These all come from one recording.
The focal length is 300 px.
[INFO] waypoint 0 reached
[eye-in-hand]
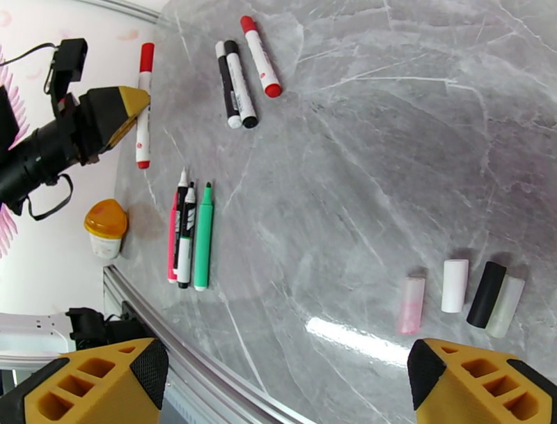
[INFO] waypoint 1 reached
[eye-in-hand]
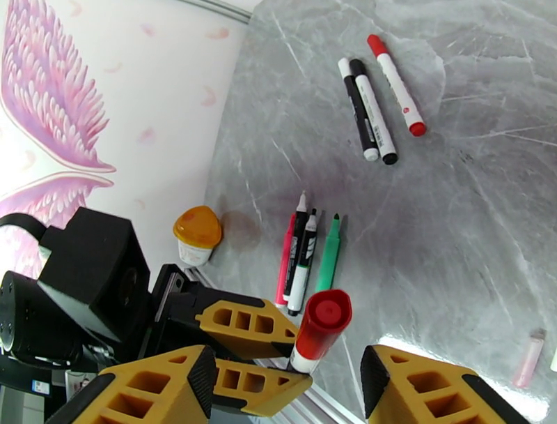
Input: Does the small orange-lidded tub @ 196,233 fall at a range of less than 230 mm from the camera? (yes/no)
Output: no
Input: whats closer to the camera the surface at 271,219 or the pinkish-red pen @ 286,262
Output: pinkish-red pen @ 286,262
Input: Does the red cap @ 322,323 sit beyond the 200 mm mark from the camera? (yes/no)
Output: no
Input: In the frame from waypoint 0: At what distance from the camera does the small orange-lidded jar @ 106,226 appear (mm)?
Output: 493
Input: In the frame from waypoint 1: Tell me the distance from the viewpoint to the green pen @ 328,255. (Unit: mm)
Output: 314
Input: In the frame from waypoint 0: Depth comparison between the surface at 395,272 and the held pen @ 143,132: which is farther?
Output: held pen @ 143,132
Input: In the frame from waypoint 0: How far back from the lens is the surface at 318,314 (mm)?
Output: 226
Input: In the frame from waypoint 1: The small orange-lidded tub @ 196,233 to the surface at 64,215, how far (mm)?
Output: 388
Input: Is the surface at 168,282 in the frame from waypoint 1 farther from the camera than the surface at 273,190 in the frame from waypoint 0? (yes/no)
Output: no
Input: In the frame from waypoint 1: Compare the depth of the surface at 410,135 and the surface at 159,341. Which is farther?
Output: surface at 410,135
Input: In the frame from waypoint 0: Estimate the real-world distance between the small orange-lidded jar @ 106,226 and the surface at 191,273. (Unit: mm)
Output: 274
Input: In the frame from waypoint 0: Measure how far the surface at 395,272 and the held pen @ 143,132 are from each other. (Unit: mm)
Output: 260
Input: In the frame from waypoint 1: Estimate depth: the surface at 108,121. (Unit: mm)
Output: 590
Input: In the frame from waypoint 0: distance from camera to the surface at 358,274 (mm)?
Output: 206
